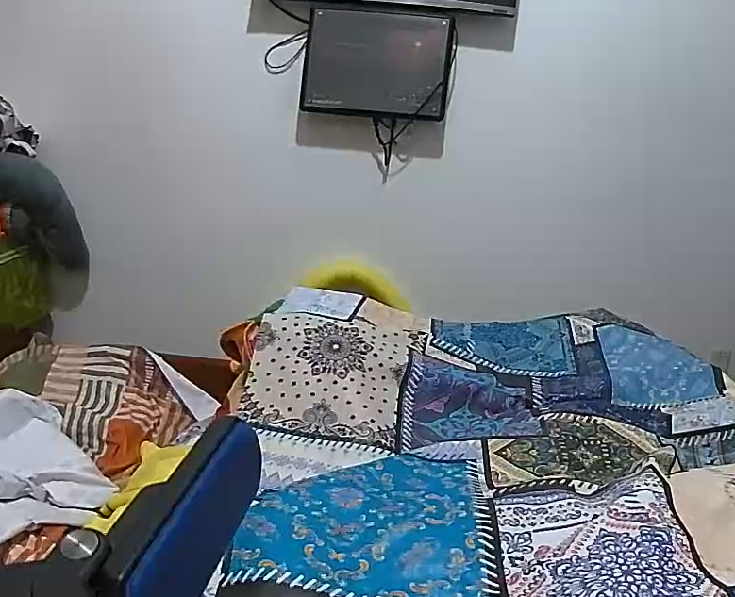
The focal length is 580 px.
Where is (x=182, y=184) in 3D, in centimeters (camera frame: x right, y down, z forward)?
(-56.8, -32.8, 166.8)

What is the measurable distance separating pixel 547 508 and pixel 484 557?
89 mm

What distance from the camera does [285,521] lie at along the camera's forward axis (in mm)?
470

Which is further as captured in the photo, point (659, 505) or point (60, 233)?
point (60, 233)

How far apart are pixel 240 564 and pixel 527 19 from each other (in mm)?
1555

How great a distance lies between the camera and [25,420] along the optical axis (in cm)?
90.4

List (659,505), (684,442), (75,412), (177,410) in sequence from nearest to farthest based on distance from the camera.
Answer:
1. (659,505)
2. (684,442)
3. (75,412)
4. (177,410)

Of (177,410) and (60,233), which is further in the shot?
(60,233)

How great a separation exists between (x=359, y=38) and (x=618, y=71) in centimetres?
76.5

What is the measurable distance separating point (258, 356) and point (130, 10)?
1.32 metres

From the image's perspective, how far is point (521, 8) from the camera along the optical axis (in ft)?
4.82

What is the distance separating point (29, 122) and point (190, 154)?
629 mm

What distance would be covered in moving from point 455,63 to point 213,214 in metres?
0.83

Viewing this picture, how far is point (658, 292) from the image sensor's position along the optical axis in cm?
168.0

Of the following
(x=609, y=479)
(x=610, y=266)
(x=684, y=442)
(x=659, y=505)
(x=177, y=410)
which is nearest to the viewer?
(x=659, y=505)

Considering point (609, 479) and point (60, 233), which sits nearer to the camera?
point (609, 479)

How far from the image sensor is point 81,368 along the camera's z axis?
1.11 m

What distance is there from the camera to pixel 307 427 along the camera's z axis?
758 mm

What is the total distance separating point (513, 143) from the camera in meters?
1.58

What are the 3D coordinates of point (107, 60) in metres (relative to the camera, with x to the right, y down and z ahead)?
(-0.851, -0.701, 1.577)

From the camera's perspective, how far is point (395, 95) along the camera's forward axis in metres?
1.49

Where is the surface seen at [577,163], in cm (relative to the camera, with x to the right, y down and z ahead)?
(60.7, -39.6, 158.2)

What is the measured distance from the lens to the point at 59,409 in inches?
39.62
